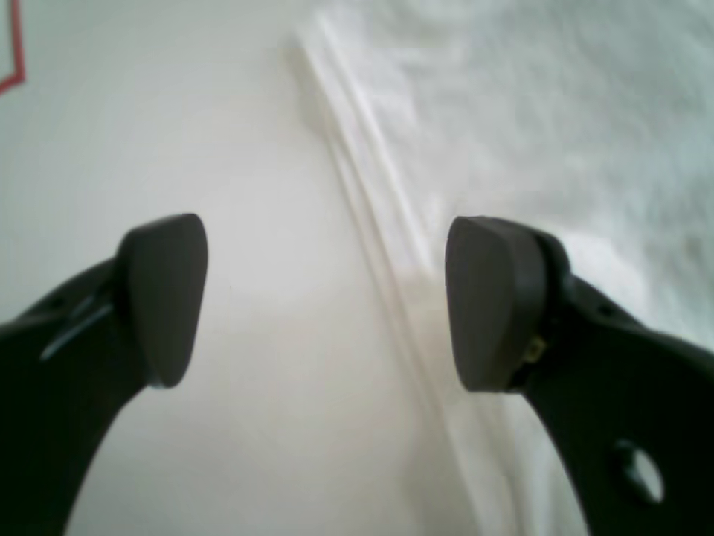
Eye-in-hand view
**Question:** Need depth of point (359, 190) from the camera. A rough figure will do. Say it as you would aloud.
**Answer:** nine inches

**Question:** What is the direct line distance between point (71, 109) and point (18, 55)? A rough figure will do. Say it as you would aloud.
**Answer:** three inches

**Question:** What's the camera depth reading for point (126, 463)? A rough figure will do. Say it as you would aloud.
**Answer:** nine inches

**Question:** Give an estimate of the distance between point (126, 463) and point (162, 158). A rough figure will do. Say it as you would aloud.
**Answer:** seven inches

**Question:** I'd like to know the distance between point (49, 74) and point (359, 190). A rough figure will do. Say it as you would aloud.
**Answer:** eleven inches

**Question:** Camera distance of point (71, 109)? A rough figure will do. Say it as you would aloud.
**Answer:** eleven inches

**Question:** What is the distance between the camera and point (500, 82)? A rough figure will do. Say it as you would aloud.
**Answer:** nine inches

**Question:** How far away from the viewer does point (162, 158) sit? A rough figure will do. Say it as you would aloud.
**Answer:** ten inches

